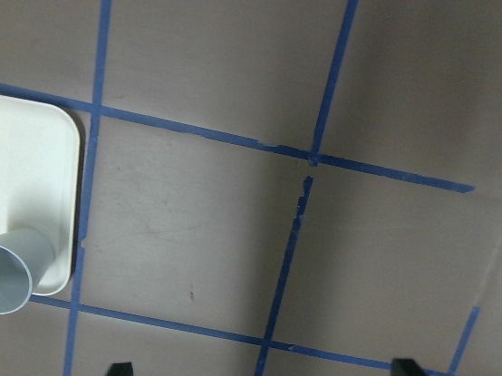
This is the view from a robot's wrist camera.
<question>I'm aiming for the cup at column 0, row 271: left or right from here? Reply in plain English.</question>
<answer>That's left.</answer>
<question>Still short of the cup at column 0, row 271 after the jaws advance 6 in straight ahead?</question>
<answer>Yep</answer>
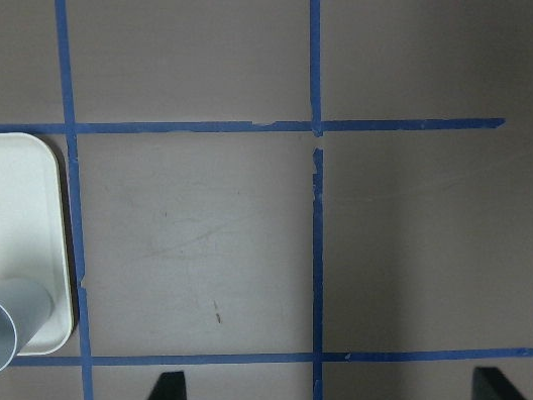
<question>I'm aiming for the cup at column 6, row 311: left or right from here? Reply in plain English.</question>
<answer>That's left.</answer>
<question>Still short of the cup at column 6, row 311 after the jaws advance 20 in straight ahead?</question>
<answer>Nope</answer>
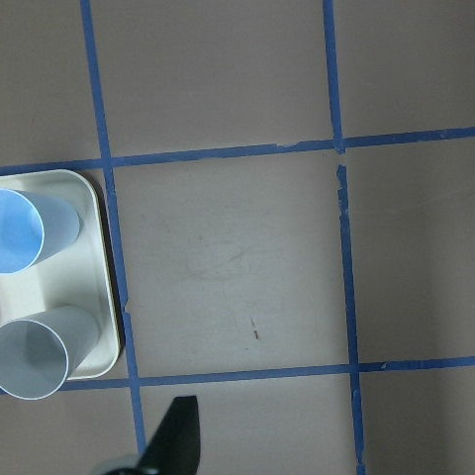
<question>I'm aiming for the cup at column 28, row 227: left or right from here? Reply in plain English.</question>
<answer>That's left.</answer>
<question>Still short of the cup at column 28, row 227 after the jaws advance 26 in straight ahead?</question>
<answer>Nope</answer>
